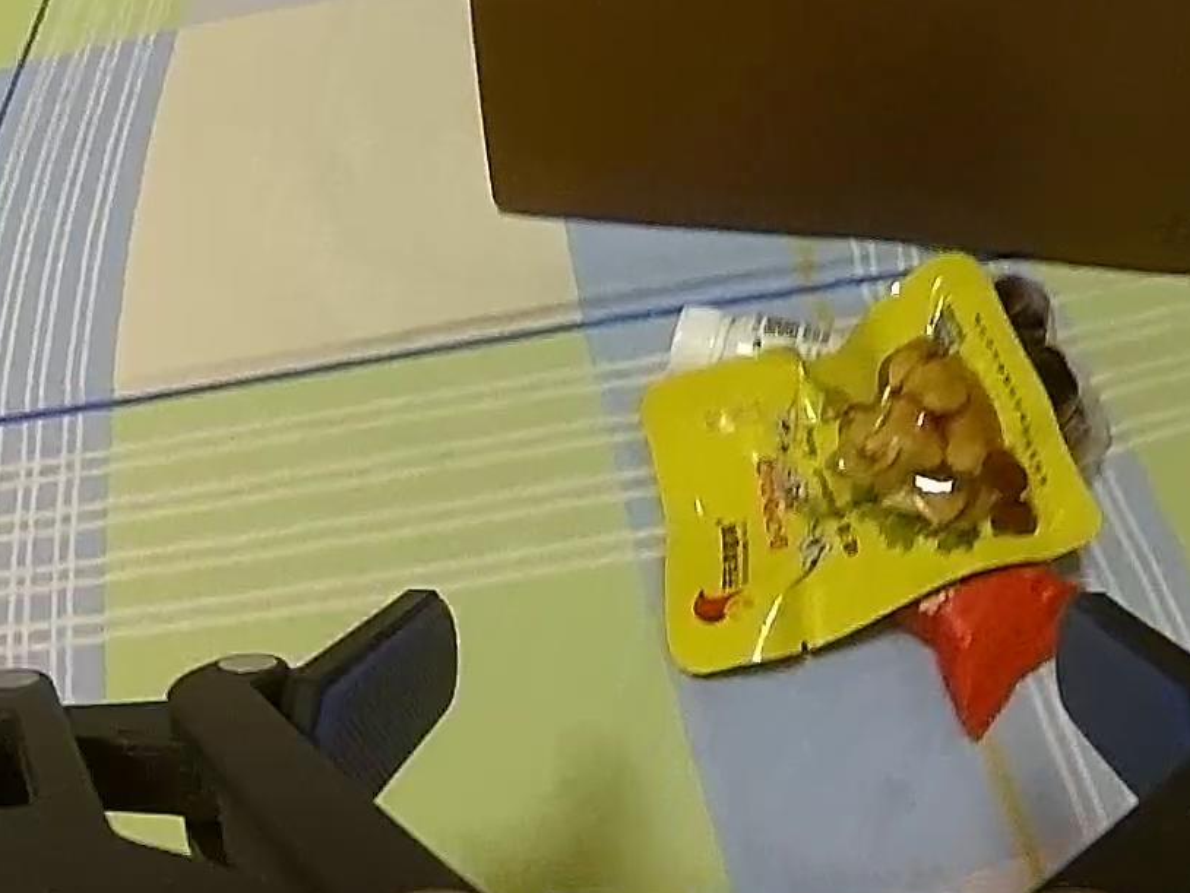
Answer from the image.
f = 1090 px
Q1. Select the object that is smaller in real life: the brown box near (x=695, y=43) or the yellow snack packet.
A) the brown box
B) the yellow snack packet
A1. B

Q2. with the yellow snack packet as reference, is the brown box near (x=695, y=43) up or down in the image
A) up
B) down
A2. A

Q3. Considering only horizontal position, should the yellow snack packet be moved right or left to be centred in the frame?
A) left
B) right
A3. A

